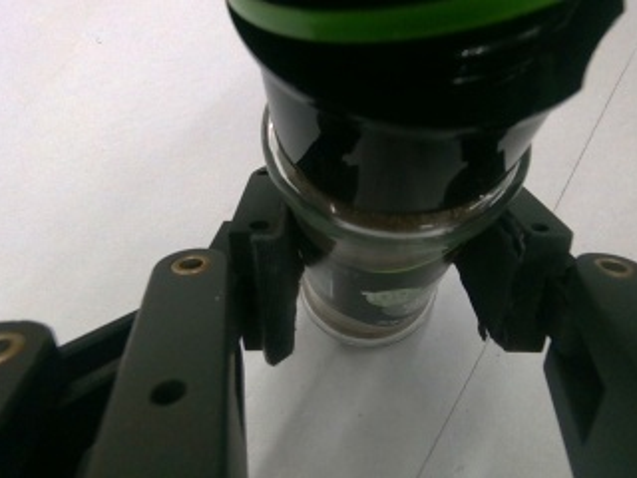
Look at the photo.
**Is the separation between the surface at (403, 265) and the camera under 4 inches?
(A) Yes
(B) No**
A

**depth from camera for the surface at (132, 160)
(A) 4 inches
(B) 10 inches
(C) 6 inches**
C

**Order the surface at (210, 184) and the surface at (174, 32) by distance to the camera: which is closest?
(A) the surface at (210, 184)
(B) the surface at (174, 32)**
A

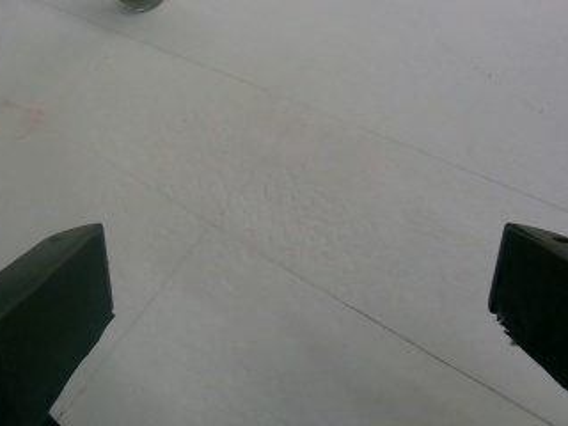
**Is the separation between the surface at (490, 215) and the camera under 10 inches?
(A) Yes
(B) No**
A

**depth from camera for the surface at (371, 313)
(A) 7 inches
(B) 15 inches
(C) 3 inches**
A

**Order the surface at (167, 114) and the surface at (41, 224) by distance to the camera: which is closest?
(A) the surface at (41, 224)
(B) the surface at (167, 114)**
A

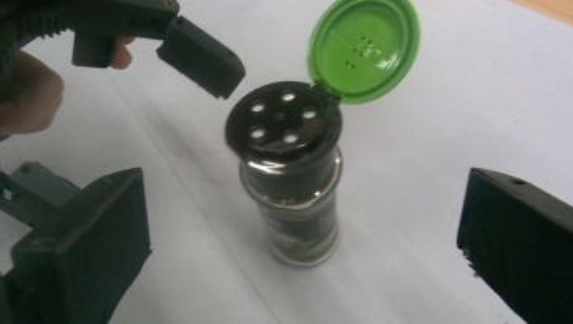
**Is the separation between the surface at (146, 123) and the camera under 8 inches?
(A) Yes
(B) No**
B

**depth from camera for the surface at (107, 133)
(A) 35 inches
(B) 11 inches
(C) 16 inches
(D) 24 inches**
B

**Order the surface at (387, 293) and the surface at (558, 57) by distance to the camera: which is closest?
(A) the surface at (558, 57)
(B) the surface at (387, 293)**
B

